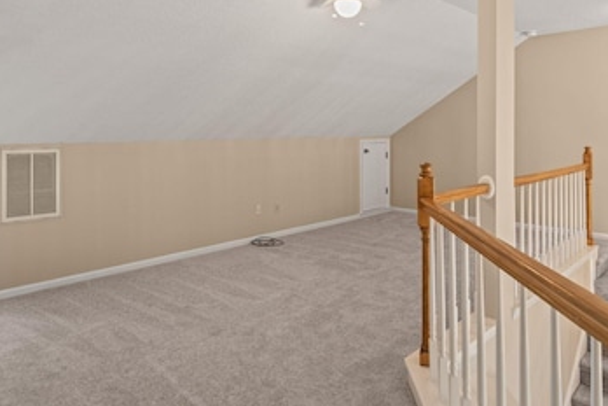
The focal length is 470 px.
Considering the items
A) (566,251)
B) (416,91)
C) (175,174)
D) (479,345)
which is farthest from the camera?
(416,91)

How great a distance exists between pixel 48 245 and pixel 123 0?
8.26 ft

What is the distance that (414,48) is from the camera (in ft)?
17.5

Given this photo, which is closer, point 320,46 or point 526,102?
point 320,46

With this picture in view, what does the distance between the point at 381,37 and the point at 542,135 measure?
275 cm

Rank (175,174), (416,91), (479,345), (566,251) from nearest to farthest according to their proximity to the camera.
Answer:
(479,345) → (566,251) → (175,174) → (416,91)

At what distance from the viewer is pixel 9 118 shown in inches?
152

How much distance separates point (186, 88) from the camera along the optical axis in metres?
4.43

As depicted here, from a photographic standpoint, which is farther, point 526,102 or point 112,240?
point 526,102

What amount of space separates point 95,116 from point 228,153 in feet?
6.00

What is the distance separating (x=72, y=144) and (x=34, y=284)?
4.29 feet

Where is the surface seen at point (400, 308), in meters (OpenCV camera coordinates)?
(0.77, 0.80, 3.84)

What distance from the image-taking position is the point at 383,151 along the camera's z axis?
8052 millimetres

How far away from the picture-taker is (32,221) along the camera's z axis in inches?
173

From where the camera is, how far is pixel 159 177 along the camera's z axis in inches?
205

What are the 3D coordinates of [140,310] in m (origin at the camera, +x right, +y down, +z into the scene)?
(-1.30, 0.82, 3.95)

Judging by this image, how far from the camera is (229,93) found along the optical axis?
15.8ft

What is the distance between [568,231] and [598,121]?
196cm

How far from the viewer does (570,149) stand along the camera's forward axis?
5827 millimetres

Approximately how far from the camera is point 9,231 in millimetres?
4291

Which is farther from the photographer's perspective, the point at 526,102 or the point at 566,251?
the point at 526,102

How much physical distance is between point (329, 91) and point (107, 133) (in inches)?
103

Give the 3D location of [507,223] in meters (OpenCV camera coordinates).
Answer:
(1.38, 0.12, 3.18)
